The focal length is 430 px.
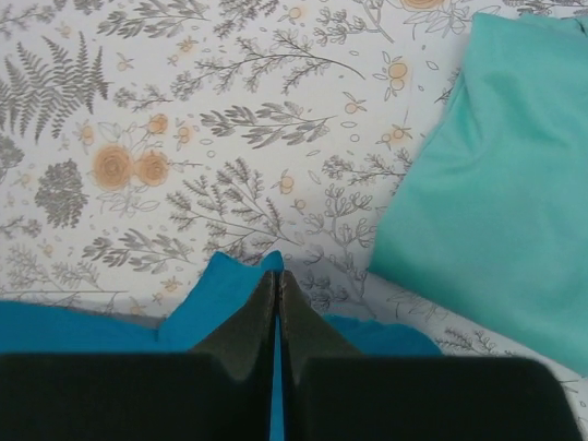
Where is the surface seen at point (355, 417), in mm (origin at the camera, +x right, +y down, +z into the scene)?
(4, 14, 31)

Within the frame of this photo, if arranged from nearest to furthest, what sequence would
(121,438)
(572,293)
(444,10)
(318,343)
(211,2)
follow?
(121,438) < (318,343) < (572,293) < (444,10) < (211,2)

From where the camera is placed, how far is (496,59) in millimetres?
264

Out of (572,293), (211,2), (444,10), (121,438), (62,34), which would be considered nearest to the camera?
(121,438)

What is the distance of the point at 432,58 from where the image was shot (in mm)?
309

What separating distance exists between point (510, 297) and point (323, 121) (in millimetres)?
176

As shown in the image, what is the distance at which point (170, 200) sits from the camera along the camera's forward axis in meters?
0.359

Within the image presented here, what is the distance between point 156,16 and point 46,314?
282mm

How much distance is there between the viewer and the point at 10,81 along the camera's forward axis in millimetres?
405

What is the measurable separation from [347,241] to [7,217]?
327 mm

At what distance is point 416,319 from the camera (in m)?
0.308

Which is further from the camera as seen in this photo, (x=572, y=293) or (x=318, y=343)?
(x=572, y=293)

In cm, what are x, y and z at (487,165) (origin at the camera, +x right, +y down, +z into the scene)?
(12.0, -3.4, 26.9)

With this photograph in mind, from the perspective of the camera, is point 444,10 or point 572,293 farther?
point 444,10

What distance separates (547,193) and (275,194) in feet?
0.601

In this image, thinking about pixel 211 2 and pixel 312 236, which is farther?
pixel 211 2

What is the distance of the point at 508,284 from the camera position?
0.839 feet

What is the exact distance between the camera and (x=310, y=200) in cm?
32.9

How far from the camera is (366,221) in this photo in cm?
31.8

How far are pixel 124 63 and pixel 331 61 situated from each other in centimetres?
18.4

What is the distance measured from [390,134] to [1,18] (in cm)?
39.3

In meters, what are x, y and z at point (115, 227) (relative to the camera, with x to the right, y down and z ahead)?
(-0.157, 0.006, 0.371)

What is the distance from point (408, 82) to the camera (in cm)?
31.3
